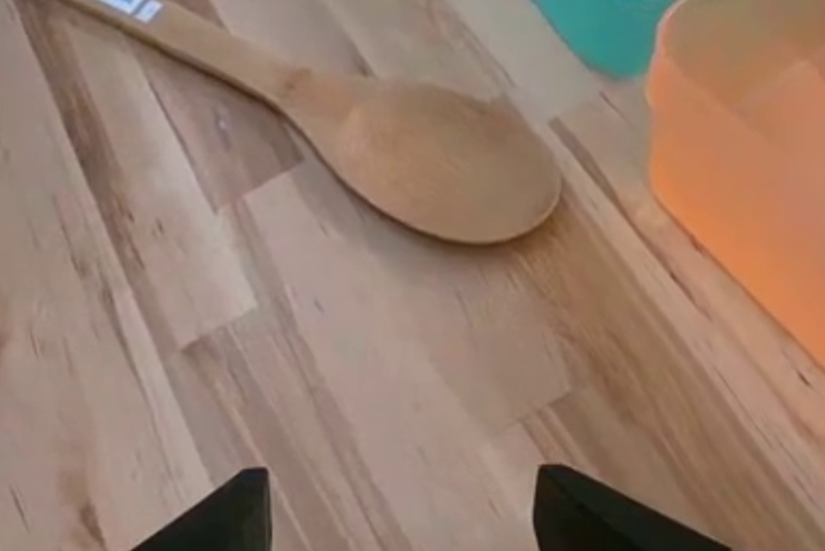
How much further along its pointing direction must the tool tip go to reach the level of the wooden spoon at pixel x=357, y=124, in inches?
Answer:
7.9 inches.
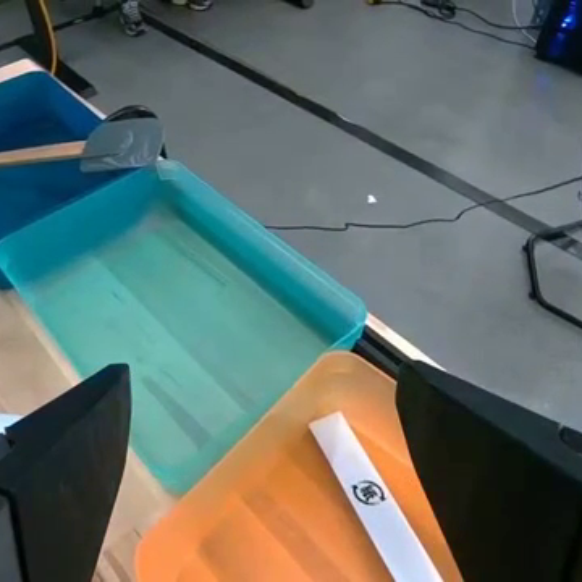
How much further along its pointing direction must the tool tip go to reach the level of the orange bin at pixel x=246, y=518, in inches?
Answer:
6.8 inches.
